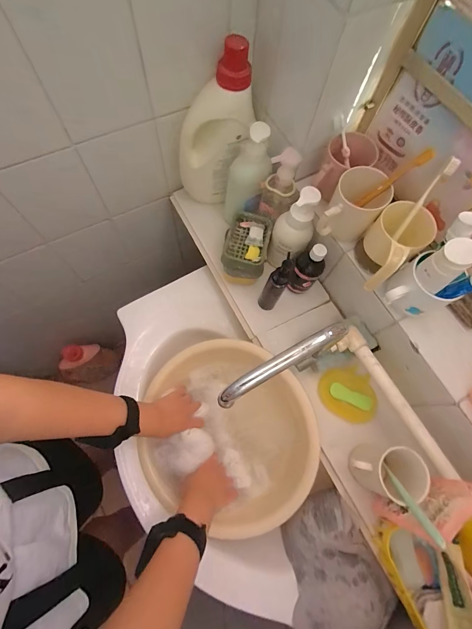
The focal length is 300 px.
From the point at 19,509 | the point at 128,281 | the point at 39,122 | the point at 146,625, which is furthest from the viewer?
the point at 128,281

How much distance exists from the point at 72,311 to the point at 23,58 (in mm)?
659

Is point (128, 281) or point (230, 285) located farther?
point (128, 281)

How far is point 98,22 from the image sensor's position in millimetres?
420

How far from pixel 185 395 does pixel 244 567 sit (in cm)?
30.3

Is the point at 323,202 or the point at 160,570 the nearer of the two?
the point at 160,570

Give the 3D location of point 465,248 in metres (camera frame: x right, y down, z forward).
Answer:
(0.272, -0.078, 0.357)

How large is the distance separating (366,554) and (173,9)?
0.93 m

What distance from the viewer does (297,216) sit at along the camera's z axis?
532 millimetres

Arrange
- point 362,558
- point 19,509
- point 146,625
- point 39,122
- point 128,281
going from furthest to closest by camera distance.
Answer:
1. point 128,281
2. point 362,558
3. point 39,122
4. point 19,509
5. point 146,625

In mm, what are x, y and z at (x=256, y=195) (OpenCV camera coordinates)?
(40, -238, 596)

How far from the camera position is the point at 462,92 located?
15.26 inches

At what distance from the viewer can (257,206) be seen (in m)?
0.61

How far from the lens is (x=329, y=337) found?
0.32m

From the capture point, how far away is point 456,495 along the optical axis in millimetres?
413

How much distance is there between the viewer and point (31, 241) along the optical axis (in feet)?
2.10

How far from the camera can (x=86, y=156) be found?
54.5cm

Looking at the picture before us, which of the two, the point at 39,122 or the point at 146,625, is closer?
the point at 146,625

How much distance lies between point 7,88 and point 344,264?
59.9 cm

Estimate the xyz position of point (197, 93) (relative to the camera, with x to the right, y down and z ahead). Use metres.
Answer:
(-0.069, -0.394, 0.525)

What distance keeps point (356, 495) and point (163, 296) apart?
52.7cm

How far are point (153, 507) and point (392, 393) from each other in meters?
0.45

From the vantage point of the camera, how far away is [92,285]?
877mm
